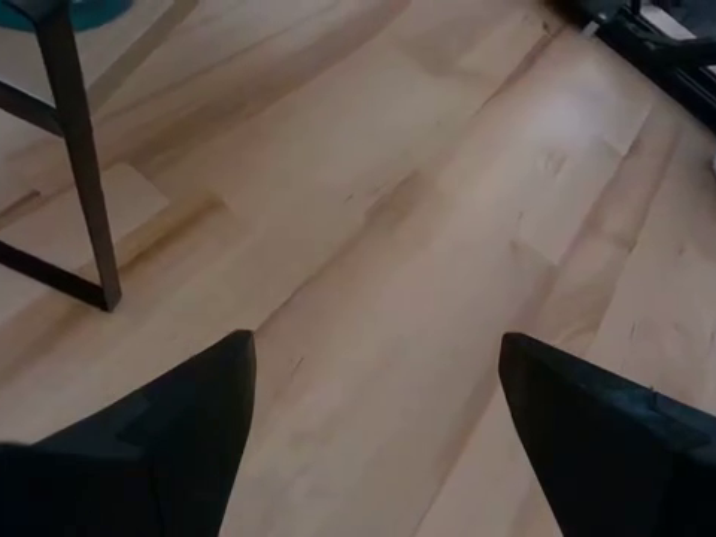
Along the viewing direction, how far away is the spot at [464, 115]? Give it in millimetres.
The depth is 437 millimetres.
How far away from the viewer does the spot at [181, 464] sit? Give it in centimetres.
About 6.6 centimetres.
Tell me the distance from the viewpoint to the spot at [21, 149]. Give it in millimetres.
Roughly 278 millimetres.
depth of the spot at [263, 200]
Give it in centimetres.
Maybe 32.1 centimetres.
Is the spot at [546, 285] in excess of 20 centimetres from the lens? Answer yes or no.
yes
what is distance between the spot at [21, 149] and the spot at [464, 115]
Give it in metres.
Just about 0.342 metres.
